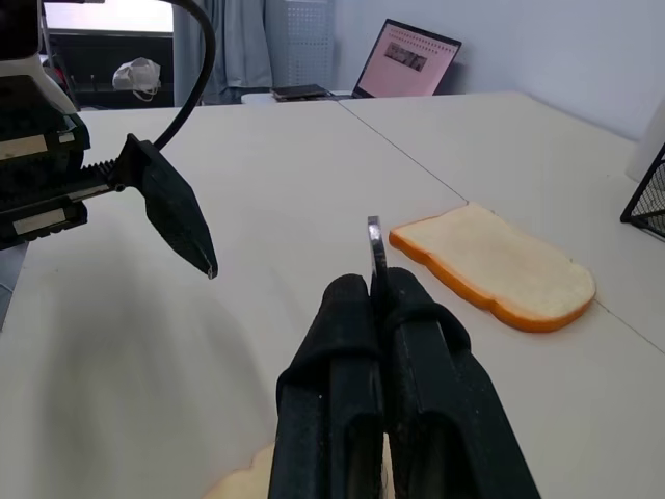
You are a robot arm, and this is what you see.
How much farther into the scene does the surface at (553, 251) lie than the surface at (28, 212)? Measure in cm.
Approximately 16.0 cm.
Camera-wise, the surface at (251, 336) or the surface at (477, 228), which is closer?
The surface at (251, 336).
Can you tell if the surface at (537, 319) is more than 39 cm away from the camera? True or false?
False.
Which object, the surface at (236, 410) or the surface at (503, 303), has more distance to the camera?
The surface at (503, 303).
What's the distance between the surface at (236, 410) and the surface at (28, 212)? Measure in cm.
Approximately 12.9 cm.
